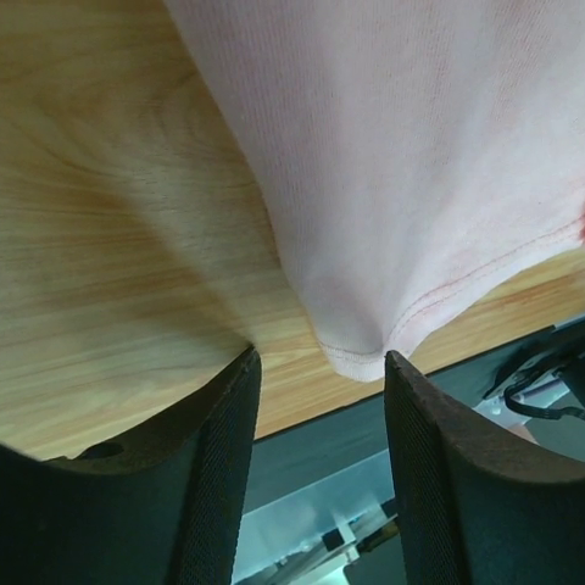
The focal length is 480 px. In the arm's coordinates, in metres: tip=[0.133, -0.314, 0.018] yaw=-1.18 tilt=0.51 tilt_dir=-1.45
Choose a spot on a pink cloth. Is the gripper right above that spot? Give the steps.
Pink cloth: pixel (435, 145)
Spot straight below the gripper: (310, 344)
Error right in the picture ≈ 0.033 m
Error up in the picture ≈ 0.067 m
Picture right, in the arm's axes = (cos(yaw), sin(yaw)) = (cos(-1.18), sin(-1.18)) = (0.381, -0.925)
Picture up, in the arm's axes = (-sin(yaw), cos(yaw)) = (0.925, 0.381)
Move = error right × picture right + error up × picture up = 0.033 × (0.381, -0.925) + 0.067 × (0.925, 0.381) = (0.075, -0.005) m
Target = tip + move = (0.133, -0.314) + (0.075, -0.005) = (0.208, -0.319) m
Distance to move = √(0.075² + (-0.005)²) = 0.075 m
Lined up (within 0.02 m)? 0.075 ≥ 0.02, so no
